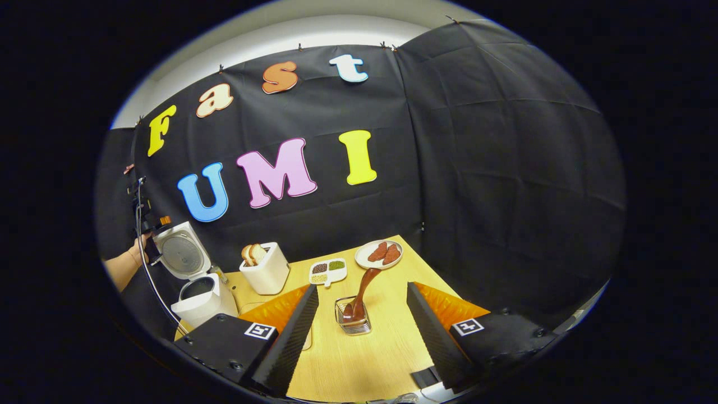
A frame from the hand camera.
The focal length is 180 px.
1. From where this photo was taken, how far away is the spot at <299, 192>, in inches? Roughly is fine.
It's roughly 33in from the lens.
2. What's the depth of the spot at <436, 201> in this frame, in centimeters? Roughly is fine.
Maybe 97cm.
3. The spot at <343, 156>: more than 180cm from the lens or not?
nope
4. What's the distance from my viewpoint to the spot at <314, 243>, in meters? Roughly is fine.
Depth: 0.93m.
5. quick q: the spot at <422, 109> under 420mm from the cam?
nope
